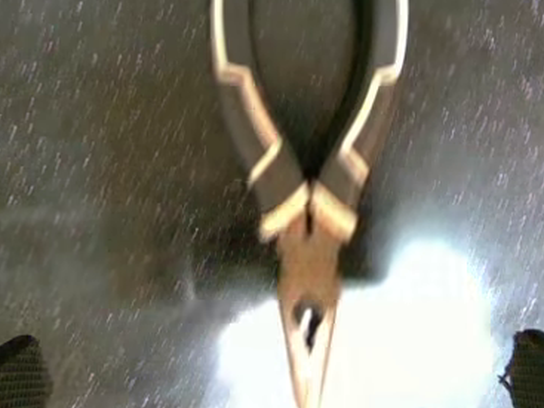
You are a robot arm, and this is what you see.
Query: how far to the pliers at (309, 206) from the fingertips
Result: 5.1 cm.
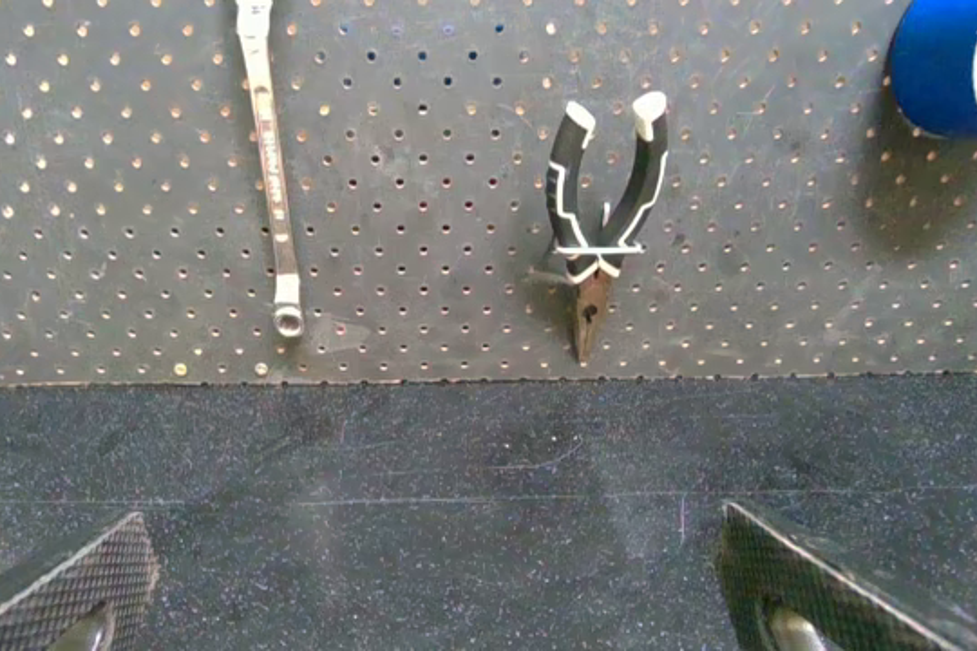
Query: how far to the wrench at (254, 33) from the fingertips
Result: 25.9 cm.
